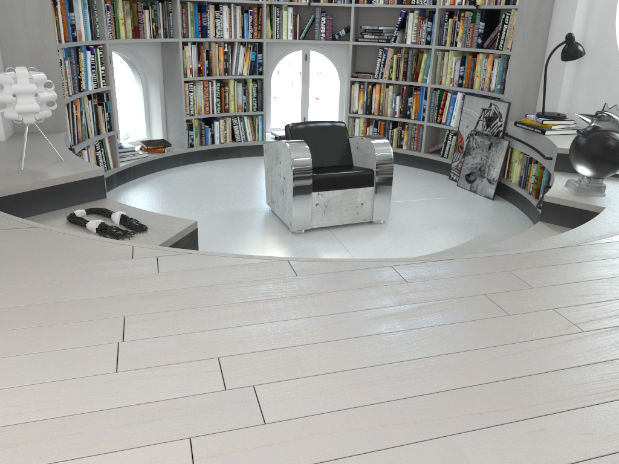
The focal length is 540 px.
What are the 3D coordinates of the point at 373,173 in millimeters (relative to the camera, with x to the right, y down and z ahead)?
(483, -325, 4060)

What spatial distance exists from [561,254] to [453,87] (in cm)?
363

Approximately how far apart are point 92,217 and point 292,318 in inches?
63.9

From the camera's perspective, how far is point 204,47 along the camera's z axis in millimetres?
5674

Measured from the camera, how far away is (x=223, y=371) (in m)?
1.31

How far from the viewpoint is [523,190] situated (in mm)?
4585

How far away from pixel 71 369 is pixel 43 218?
1.64 m

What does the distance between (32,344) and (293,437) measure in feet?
2.46

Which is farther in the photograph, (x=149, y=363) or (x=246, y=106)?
(x=246, y=106)

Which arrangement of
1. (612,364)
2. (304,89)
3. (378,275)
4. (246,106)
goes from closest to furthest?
1. (612,364)
2. (378,275)
3. (246,106)
4. (304,89)

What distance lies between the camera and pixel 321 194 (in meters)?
3.93

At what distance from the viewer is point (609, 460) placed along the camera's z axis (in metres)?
1.07

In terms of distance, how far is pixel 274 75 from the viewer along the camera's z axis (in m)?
30.3

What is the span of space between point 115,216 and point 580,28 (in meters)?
4.00

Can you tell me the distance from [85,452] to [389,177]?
3308 mm

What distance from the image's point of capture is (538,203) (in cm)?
347

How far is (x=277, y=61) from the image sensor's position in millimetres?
6294

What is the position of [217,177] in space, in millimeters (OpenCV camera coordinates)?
(-910, -375, 5288)

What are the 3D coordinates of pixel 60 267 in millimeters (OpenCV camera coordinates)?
(-840, 174, 1809)

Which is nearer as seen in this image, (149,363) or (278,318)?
(149,363)

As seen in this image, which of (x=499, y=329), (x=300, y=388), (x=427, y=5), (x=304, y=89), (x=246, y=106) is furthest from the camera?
(x=304, y=89)

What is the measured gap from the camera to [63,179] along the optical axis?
2804 mm

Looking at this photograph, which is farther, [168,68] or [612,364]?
[168,68]
